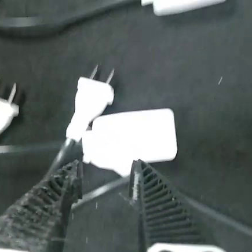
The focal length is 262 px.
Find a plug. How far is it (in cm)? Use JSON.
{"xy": [90, 101], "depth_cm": 16.8}
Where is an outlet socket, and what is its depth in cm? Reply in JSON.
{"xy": [131, 142], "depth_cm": 16.4}
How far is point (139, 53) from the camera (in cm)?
17.7
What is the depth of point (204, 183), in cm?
18.3
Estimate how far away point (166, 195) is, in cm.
10.6
